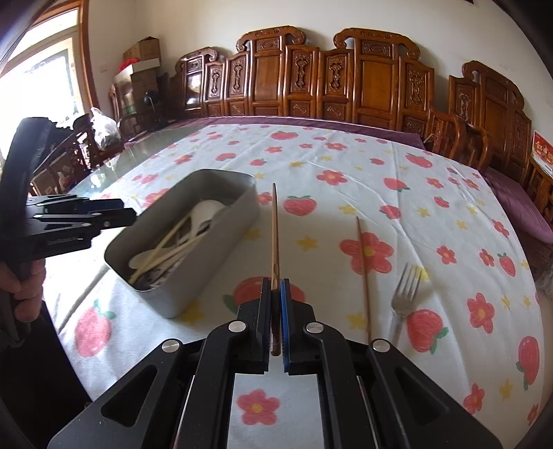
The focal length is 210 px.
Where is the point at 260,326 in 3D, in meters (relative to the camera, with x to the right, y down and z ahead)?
(-0.006, 0.038, 0.082)

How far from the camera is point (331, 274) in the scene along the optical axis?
22.5 cm

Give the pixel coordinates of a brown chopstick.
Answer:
(274, 235)

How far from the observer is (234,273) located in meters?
0.235

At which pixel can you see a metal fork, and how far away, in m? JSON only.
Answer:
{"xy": [404, 294], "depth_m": 0.190}

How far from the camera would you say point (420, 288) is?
0.638 feet

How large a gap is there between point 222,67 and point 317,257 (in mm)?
1685

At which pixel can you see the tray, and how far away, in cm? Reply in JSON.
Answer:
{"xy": [221, 252], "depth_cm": 23.7}

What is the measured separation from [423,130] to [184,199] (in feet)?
4.115

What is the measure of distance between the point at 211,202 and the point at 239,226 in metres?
0.075

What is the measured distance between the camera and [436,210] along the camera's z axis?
0.292m

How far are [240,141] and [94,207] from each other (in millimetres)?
472

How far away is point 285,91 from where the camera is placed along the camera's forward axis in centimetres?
114.5

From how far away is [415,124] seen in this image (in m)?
0.891

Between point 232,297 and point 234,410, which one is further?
point 232,297

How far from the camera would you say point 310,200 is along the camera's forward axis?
1.068 ft

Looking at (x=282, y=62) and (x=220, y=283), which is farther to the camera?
(x=282, y=62)

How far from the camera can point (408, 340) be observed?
156 millimetres

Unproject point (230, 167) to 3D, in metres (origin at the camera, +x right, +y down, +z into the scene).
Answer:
(-0.095, -0.140, 0.434)

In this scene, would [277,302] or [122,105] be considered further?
[122,105]
